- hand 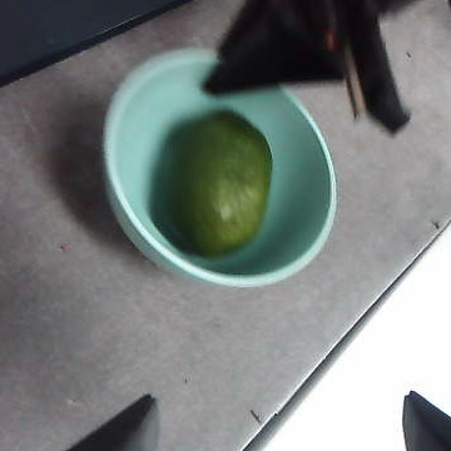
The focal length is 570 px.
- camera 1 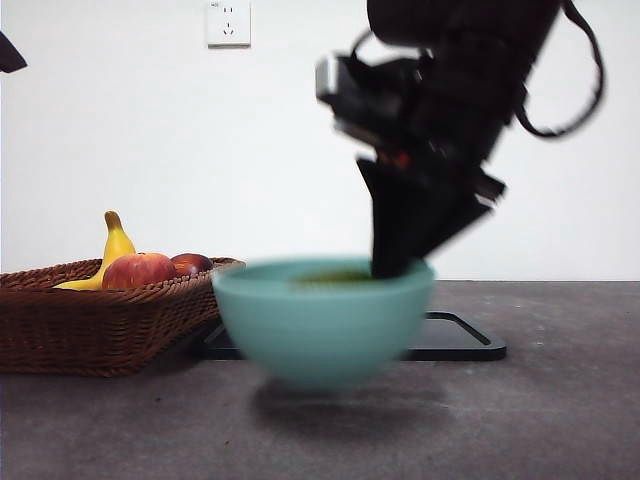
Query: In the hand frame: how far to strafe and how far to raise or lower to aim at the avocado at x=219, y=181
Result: 34 millimeters to the left and 12 millimeters up.
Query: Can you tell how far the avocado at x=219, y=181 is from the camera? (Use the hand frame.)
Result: 295 millimeters.
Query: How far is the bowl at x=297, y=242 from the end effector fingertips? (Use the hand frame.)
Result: 201 millimeters.
